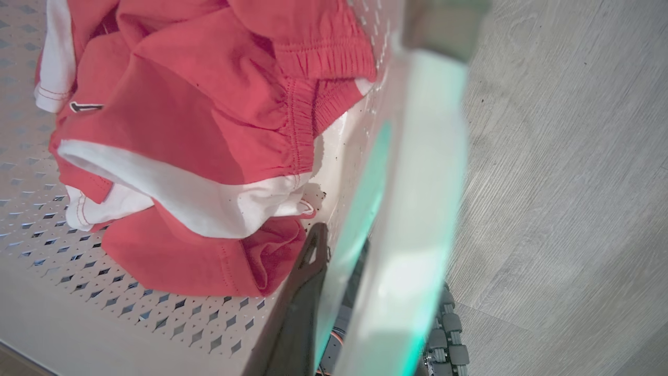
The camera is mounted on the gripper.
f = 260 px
Taking depth into account, the surface at (211, 315) and the surface at (84, 50) are 7.1 inches apart.
Of the surface at (211, 169) and the surface at (506, 254), the one farther from the camera is the surface at (506, 254).
Looking through the camera, the surface at (181, 104) is about 5.5 inches away.
As the crow flies, the surface at (181, 295) to the surface at (506, 254) is 18.3 inches.
The depth of the surface at (84, 50) is 5.9 inches.
distance from the surface at (211, 169) to the surface at (181, 104) is roughly 1.5 inches
Looking through the camera, the surface at (139, 298) is about 6.0 inches away.
The image puts the surface at (181, 295) at a depth of 6.0 inches.
